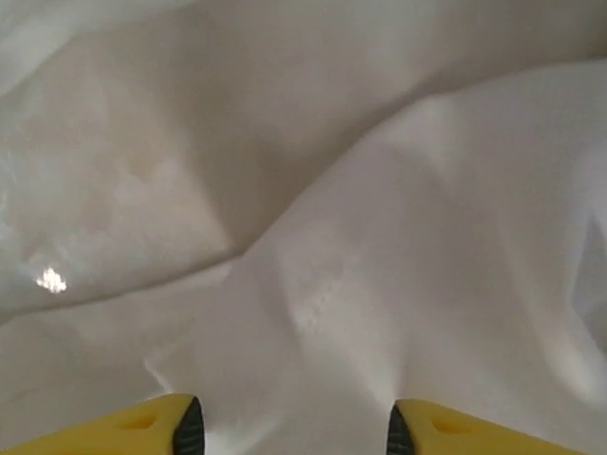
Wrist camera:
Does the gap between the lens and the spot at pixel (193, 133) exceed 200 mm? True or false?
false

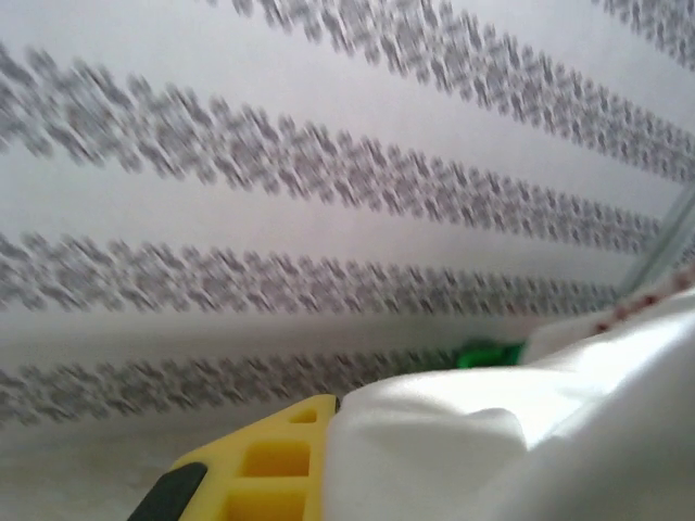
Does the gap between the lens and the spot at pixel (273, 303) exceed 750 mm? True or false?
false

